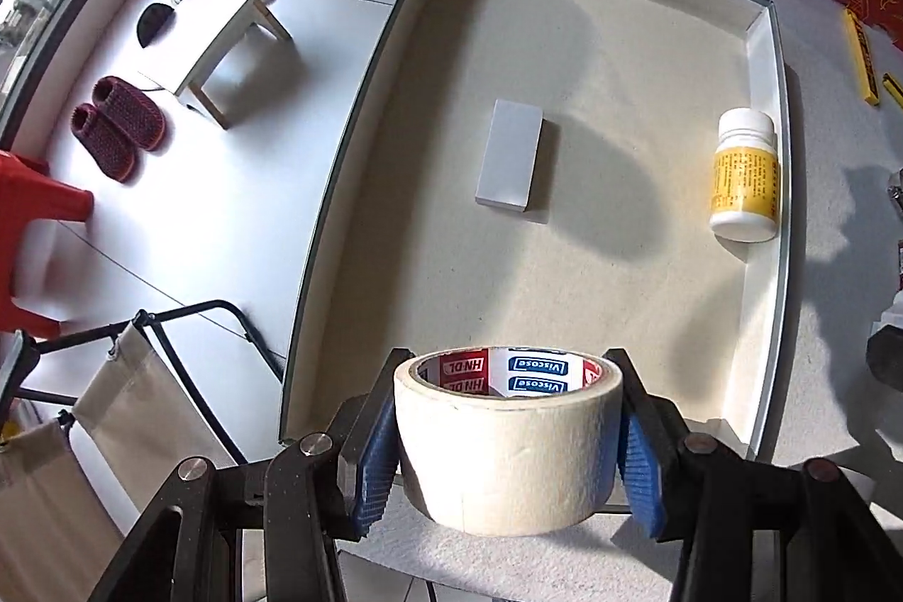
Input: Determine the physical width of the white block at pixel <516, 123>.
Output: It's about 2.1 cm across.
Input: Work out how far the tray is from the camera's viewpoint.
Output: Close to 21.2 cm.
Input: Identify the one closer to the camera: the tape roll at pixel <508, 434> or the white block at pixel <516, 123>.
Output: It looks like the tape roll is nearer.
